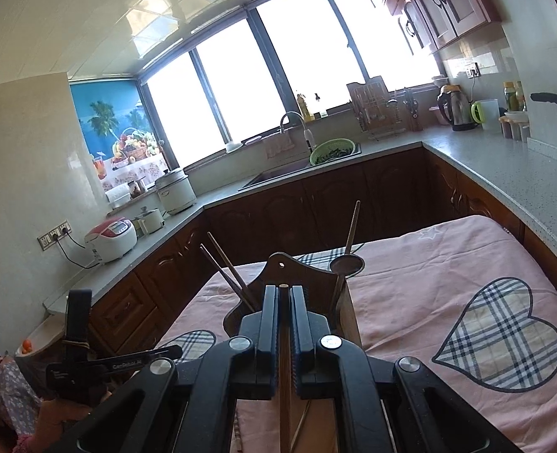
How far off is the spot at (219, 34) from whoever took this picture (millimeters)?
1822 millimeters
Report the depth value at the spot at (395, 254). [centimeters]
51.1 centimeters
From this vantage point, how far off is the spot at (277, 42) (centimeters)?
175.3 centimeters
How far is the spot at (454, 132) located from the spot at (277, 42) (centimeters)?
156.3 centimeters
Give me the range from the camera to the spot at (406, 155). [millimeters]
1215 millimeters
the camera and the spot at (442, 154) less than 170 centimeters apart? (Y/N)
Y
